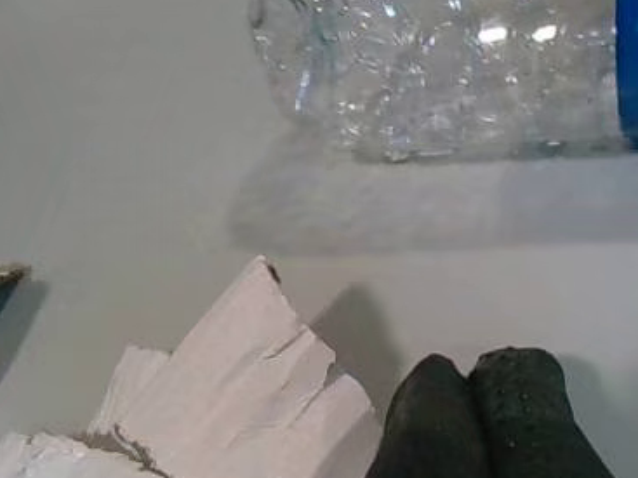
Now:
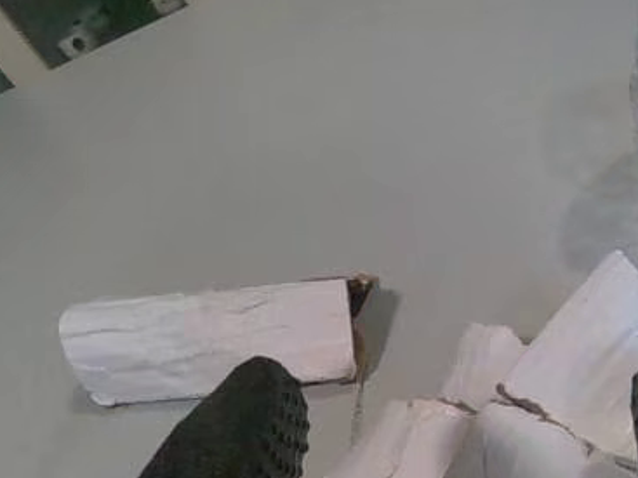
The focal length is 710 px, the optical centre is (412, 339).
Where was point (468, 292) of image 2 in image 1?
[121, 281]
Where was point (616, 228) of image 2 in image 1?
[294, 195]
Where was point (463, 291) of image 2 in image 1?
[116, 279]
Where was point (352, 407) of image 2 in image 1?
out of view
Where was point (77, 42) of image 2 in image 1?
out of view
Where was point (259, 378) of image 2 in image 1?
on the gripper
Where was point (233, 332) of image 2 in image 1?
out of view
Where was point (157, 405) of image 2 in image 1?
out of view
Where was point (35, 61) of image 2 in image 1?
out of view
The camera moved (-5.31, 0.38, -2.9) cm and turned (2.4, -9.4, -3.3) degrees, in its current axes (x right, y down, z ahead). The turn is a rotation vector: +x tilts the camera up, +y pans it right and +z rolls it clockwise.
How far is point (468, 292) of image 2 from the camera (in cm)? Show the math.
Same point in image 1: (121, 281)
Lens distortion: small
Without the rotation = (121, 281) rotated by (-2.4, 9.4, 3.3) degrees = (253, 301)
Disparity in x = 253 - 468 = -215 px
Pixels from centre = 253 - 412 = -159 px
Depth = (focal length · move right - pixels from centre · move ahead) / disparity = (710 · (-5.31) - (-159) · (-2.9)) / (-215) = (-3770.1 - 461.1) / (-215) = -4231.2 / (-215) = 19.7 cm
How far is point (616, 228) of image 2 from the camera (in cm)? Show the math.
Same point in image 1: (294, 195)
Lens distortion: small
Without the rotation = (294, 195) rotated by (-2.4, 9.4, 3.3) degrees = (419, 224)
Disparity in x = 419 - 616 = -197 px
Pixels from centre = 419 - 412 = 7 px
Depth = (focal length · move right - pixels from centre · move ahead) / disparity = (710 · (-5.31) - 7 · (-2.9)) / (-197) = (-3770.1 - (-20.3)) / (-197) = -3749.8 / (-197) = 19.0 cm
